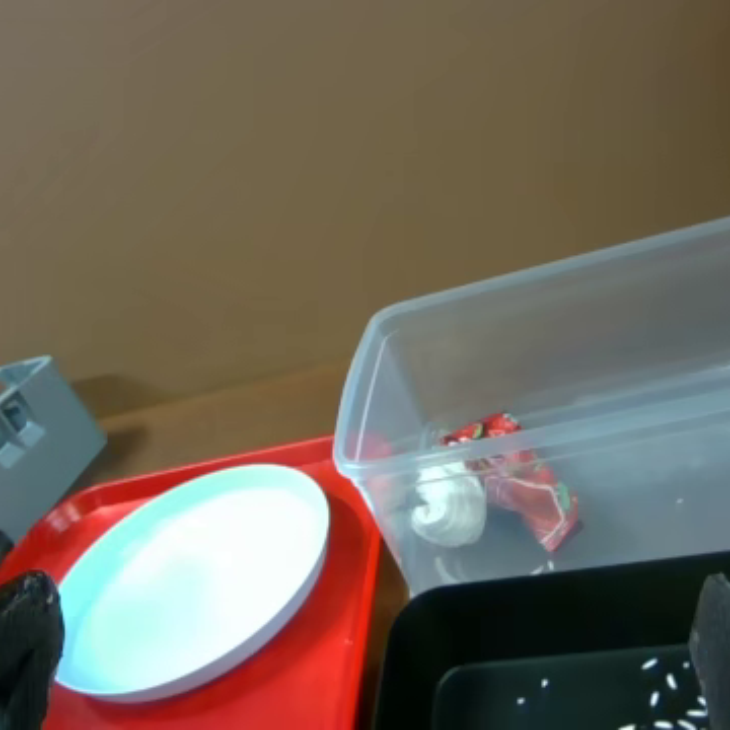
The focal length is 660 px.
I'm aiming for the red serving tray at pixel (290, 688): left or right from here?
I'm going with left.

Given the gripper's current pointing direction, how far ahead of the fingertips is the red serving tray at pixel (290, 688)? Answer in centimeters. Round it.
That'd be 15 cm.

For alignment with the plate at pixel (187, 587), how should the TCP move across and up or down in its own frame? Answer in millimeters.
It's 120 mm left and 225 mm down in the gripper's frame.

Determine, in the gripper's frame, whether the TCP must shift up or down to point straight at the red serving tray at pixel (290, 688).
Go down.

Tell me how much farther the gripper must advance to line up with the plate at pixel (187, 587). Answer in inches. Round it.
9 in or so.

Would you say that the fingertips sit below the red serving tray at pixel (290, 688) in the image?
No.

